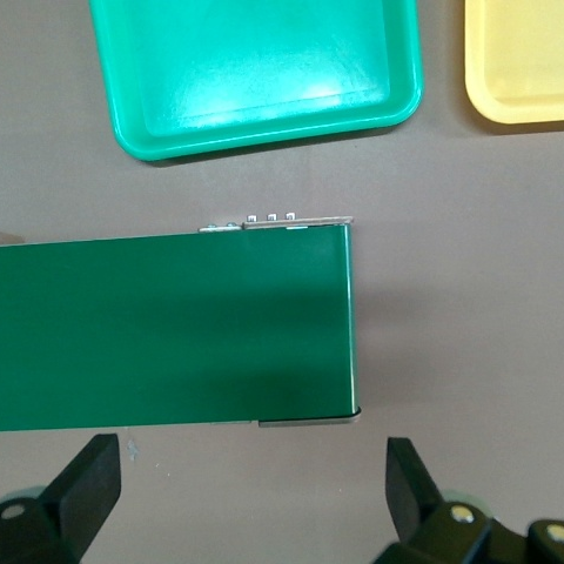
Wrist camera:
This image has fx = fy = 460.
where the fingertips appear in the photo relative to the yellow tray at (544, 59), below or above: Below
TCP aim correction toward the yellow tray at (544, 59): Right: 225 millimetres / up: 219 millimetres
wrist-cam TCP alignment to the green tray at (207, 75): Left: 55 millimetres / up: 209 millimetres
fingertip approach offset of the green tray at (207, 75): 246 millimetres
